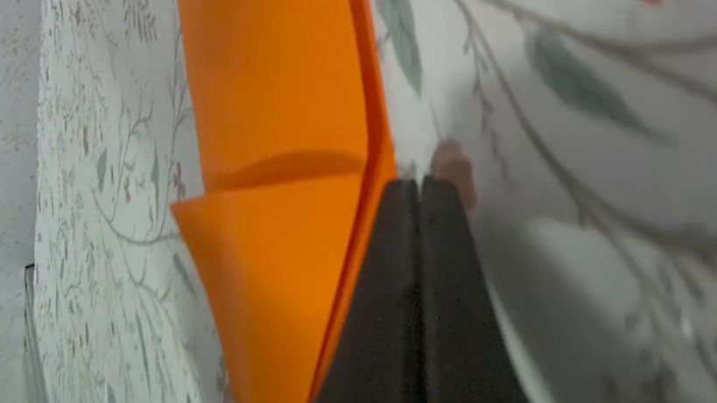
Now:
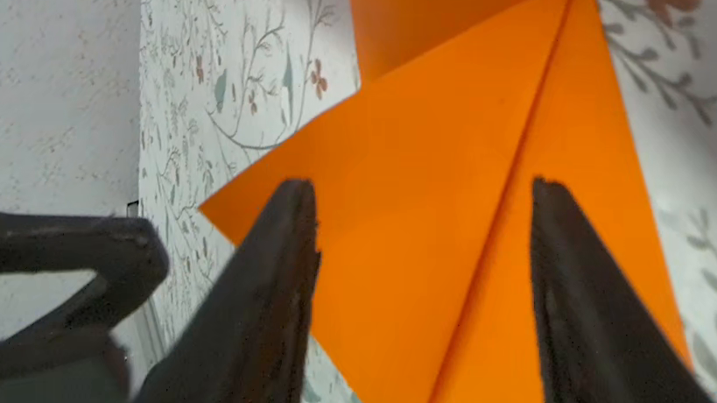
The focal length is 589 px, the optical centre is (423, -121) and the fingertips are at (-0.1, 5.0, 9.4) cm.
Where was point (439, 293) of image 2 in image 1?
out of view
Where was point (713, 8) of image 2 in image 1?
[485, 213]
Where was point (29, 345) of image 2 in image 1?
out of view
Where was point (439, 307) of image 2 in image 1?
out of view
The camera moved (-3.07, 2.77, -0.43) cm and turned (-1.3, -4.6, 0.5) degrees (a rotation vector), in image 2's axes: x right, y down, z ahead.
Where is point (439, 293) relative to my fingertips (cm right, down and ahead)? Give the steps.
In image 1: out of view, so can't triangulate
Estimated depth ≈ 13.9 cm
Right of the camera ≈ 0.4 cm
Down from the camera ≈ 9.2 cm
Offset = (right, down, depth) - fingertips = (0.4, 9.2, 13.9) - (-0.1, 5.0, 9.4) = (0.5, 4.2, 4.5) cm
If I closed now, would that point be between the fingertips? no
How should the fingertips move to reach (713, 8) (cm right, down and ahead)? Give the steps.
In image 1: (485, 213)
Lens distortion: small
Without the rotation = (485, 213) rotated by (1.3, 4.6, -0.5) degrees = (535, 199)
Shift in y = 199 - 8 = 191 px
Pixels from centre = 199 - (-121) = 320 px
Depth = (focal length × move down - pixels from centre × move ahead) / shift = (589 × 2.77 - 320 × (-0.43)) / 191 = (1631.53 - (-137.6)) / 191 = 1769.13 / 191 = 9.3 cm
Right of the camera = (x - centre x) × depth / focal length = (713 - 423) × 9.3 / 589 = 4.6 cm
Down from the camera = (y - centre y) × depth / focal length = (8 - (-121)) × 9.3 / 589 = 2.0 cm
Offset = (right, down, depth) - fingertips = (4.6, 2.0, 9.3) - (-0.1, 5.0, 9.4) = (4.7, -3.0, -0.1) cm
If I closed now, would that point be between the fingertips? no
